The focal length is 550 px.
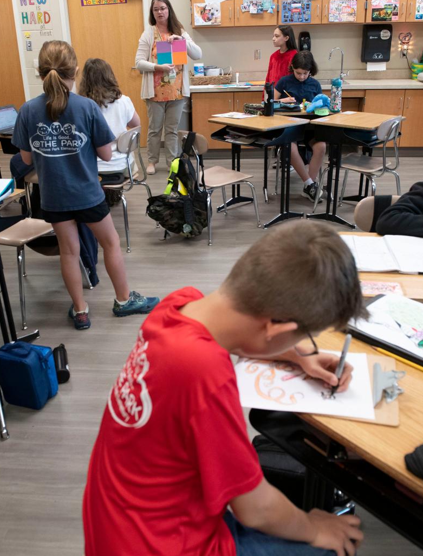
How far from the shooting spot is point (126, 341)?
291 centimetres

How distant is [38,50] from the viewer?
22.9 ft

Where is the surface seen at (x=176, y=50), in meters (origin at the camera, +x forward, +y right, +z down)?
(5.52, -0.35, -2.21)

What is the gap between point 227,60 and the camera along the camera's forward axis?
22.9 feet

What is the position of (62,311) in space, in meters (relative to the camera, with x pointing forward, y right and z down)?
(3.25, -0.88, 0.20)

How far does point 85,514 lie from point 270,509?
33cm

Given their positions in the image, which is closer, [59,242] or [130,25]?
[59,242]

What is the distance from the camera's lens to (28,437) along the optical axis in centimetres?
221

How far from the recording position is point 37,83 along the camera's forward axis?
7.15 m

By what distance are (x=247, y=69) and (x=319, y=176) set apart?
2517 millimetres

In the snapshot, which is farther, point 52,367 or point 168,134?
point 168,134

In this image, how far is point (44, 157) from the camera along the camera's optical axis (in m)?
2.66

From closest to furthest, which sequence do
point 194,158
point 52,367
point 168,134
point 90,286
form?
point 52,367, point 90,286, point 194,158, point 168,134

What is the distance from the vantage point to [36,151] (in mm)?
2654

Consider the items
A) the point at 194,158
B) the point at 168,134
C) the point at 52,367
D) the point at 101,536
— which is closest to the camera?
the point at 101,536

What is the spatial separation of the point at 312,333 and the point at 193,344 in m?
0.20

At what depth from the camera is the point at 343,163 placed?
454 centimetres

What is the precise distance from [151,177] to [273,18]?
2393 millimetres

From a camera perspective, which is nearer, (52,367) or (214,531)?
(214,531)

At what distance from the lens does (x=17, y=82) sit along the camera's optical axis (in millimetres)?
7366

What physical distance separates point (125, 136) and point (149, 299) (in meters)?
1.34

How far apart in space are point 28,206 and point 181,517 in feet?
8.56

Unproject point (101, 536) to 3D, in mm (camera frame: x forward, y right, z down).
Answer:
(885, -180, 422)
